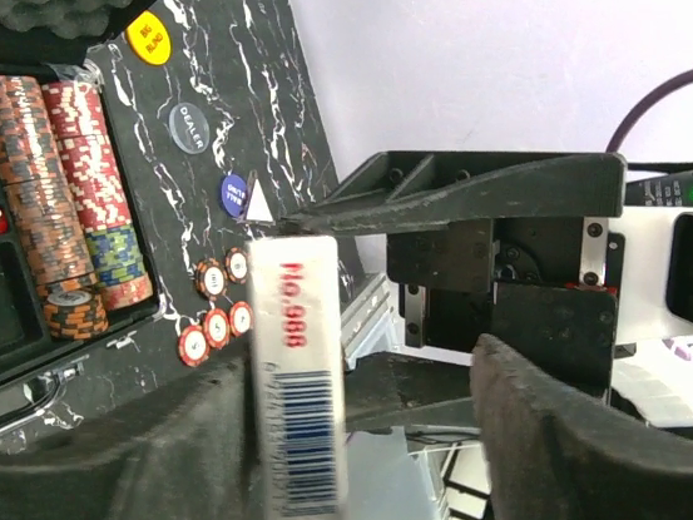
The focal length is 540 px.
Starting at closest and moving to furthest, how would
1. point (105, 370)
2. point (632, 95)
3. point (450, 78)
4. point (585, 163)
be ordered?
1. point (585, 163)
2. point (105, 370)
3. point (632, 95)
4. point (450, 78)

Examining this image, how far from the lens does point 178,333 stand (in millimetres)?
515

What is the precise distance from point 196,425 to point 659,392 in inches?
17.83

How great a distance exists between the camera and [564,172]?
0.187m

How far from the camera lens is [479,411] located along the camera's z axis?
122 mm

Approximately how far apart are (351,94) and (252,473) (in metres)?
0.755

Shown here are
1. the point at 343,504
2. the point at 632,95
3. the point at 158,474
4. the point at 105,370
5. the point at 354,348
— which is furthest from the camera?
the point at 354,348

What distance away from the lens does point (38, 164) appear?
36.2cm

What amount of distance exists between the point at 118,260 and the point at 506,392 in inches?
14.64

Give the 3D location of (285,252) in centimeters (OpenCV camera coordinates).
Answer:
(-1.3, -0.2, 11.8)

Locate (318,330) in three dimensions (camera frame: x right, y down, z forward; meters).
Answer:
(-0.006, 0.015, 0.119)

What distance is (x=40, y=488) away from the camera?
0.157 ft

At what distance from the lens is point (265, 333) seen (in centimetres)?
11.8

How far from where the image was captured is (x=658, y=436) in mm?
68

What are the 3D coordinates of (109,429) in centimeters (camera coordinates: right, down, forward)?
(-3.2, 2.3, 7.4)

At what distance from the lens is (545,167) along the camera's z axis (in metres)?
0.188

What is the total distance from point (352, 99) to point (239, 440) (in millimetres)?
759

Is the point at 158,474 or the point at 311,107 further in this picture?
the point at 311,107

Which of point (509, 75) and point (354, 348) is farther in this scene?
point (354, 348)

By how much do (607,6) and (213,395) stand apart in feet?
2.403

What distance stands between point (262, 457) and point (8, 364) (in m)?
0.305

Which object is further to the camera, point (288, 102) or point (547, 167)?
point (288, 102)

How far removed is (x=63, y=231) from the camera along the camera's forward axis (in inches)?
14.60
